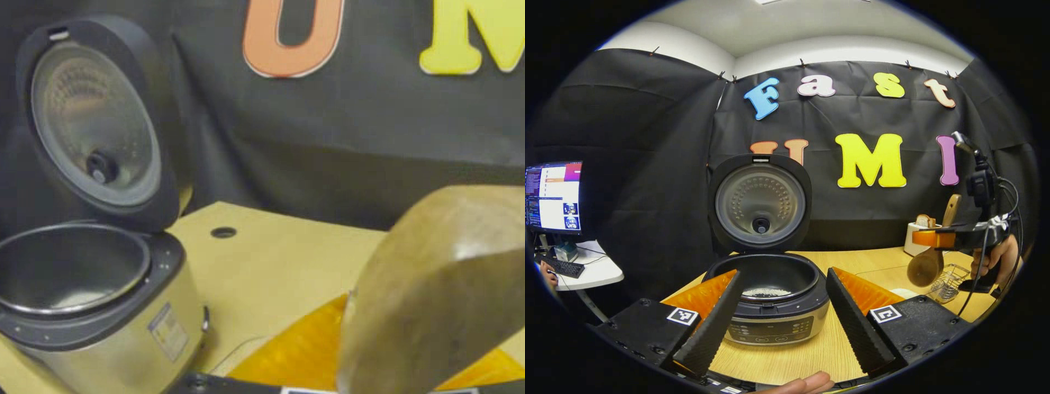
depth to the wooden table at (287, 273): 23.4 in
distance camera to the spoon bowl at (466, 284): 2.0 in
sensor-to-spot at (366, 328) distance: 2.6 in
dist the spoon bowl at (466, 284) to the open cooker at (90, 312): 11.7 in
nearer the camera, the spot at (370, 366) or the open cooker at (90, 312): the spot at (370, 366)
